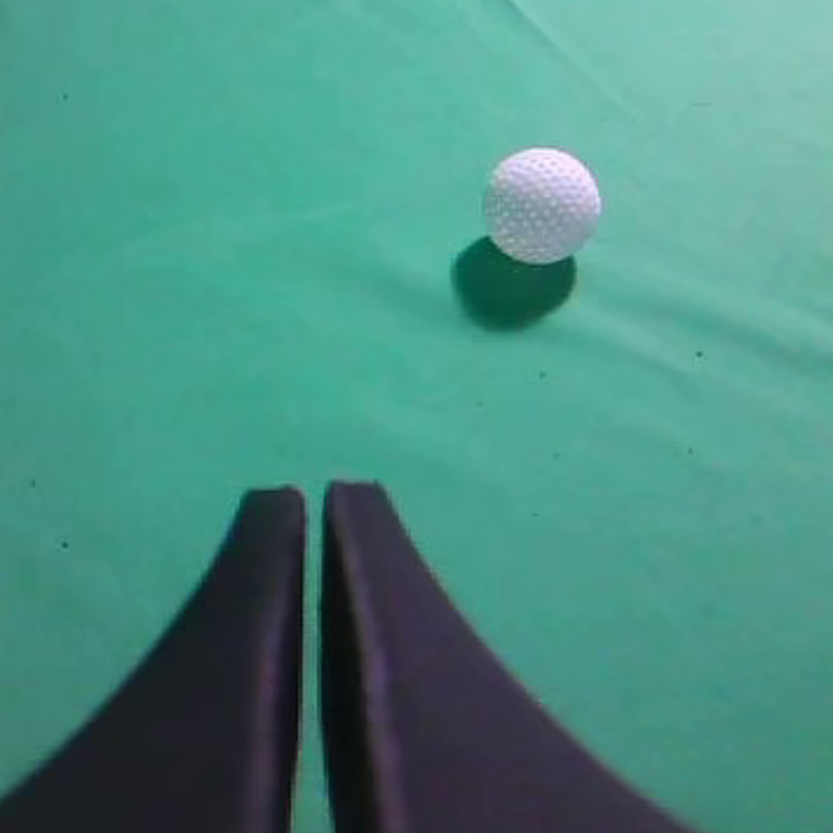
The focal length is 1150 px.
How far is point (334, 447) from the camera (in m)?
0.348
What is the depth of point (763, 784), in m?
0.277
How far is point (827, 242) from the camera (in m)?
0.413
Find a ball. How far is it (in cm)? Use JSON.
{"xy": [540, 193], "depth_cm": 37.9}
